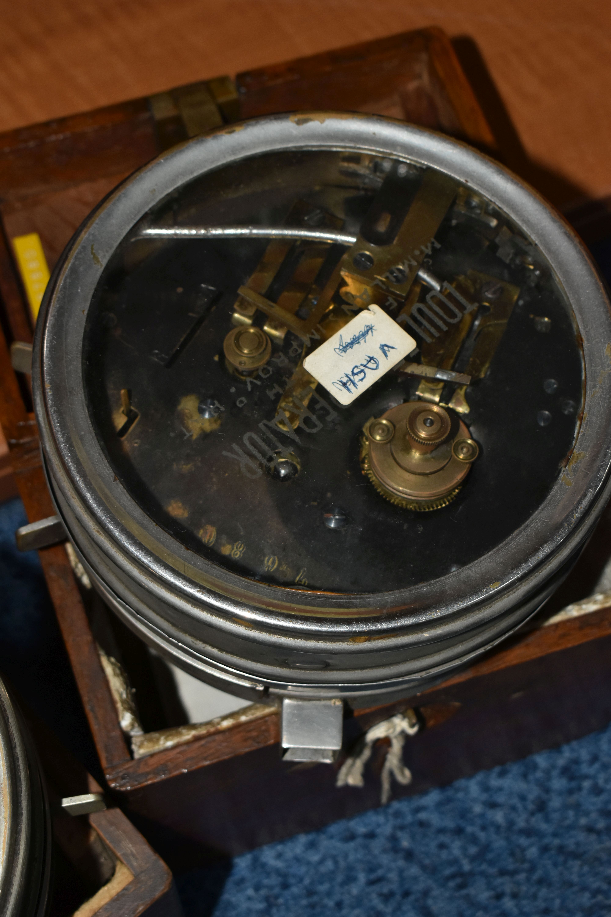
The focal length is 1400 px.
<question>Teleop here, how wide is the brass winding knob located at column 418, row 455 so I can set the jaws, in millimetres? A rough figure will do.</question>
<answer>approximately 26 mm</answer>
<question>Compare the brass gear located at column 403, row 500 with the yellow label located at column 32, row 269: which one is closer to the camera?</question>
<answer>the brass gear</answer>
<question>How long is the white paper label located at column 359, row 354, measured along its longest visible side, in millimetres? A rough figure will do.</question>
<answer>approximately 24 mm</answer>
